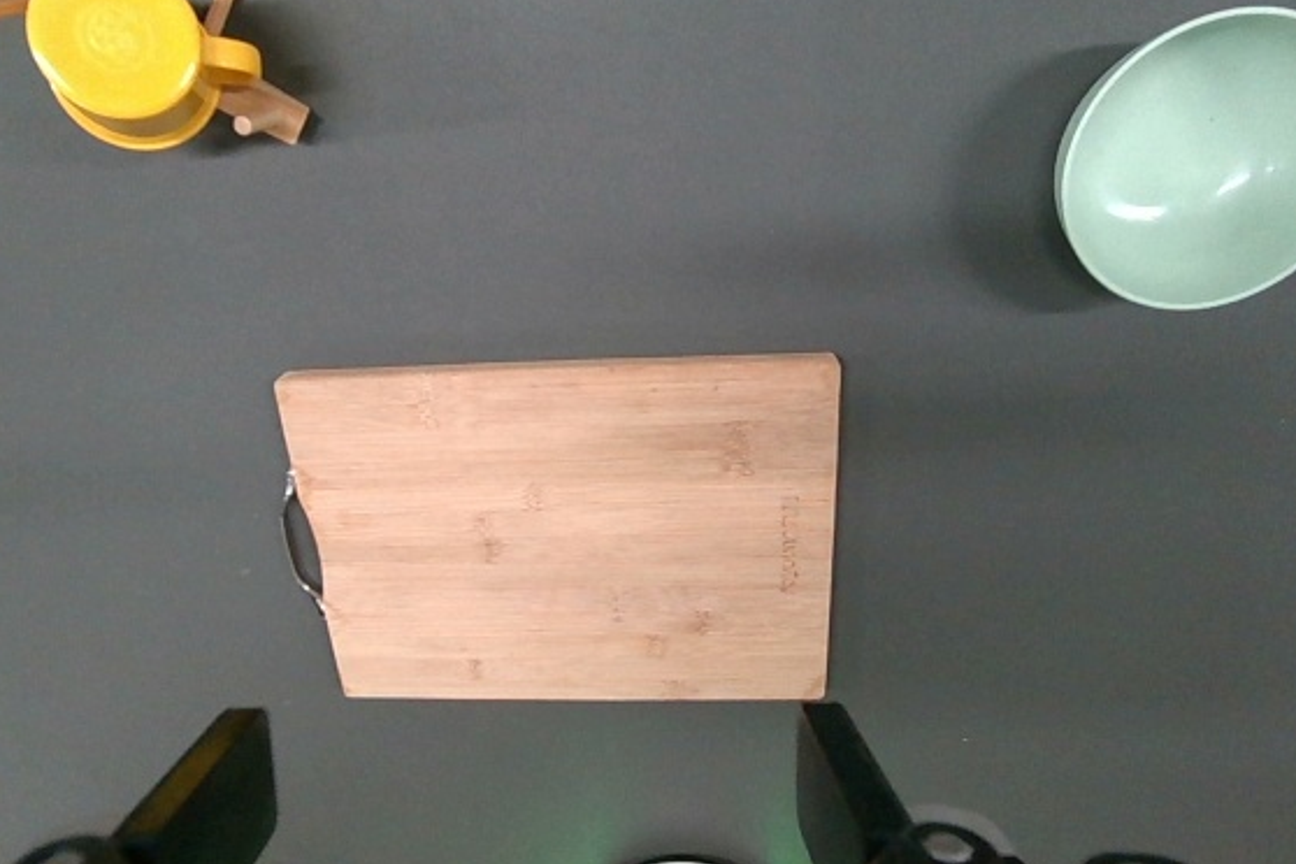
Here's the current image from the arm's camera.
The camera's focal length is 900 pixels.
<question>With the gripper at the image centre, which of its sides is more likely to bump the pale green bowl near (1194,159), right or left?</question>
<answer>Right</answer>
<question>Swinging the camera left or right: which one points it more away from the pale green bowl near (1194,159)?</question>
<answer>Left</answer>
